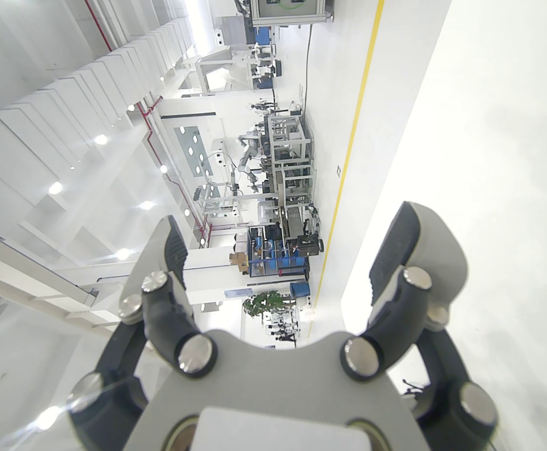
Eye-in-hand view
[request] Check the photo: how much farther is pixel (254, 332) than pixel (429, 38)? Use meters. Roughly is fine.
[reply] 9.7
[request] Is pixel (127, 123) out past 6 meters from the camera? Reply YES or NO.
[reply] YES.
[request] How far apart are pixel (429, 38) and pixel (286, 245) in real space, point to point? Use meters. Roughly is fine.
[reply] 4.2
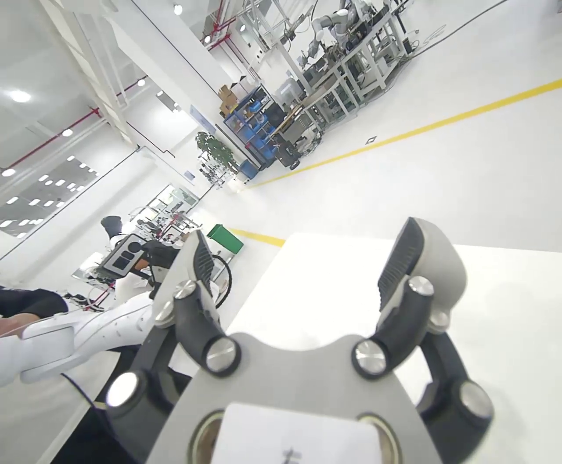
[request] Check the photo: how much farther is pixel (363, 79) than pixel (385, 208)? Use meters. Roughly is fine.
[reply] 1.9
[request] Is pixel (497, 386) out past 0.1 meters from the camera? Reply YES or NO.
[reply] YES.
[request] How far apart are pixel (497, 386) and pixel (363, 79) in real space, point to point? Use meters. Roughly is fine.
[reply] 4.3
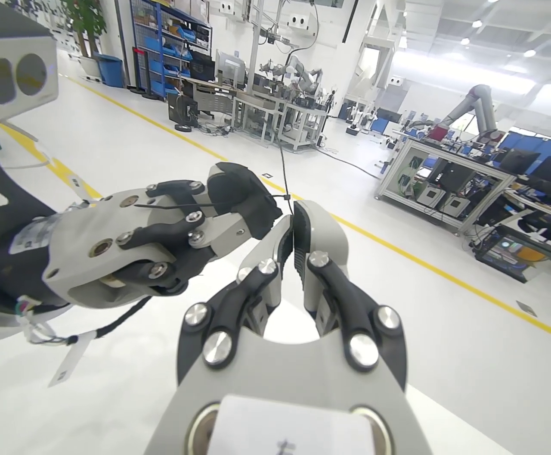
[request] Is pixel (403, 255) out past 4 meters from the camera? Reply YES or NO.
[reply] NO.
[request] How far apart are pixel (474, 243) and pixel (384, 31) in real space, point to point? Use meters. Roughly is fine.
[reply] 6.7
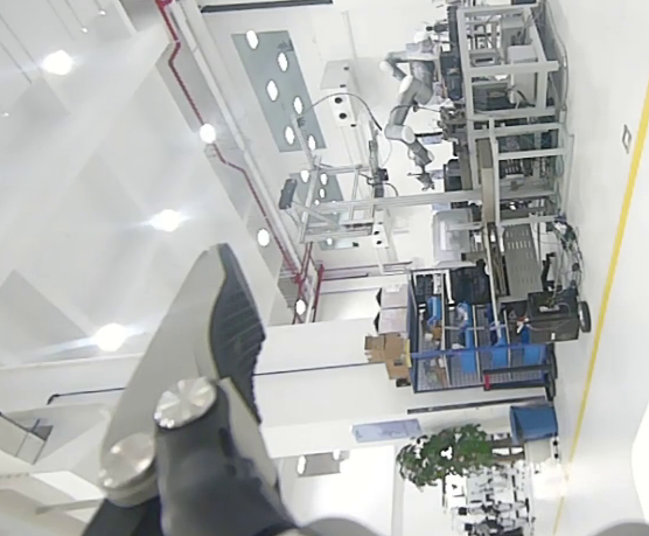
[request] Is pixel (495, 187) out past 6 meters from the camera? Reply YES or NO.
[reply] NO.
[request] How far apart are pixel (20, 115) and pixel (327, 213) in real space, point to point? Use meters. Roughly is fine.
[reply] 7.9
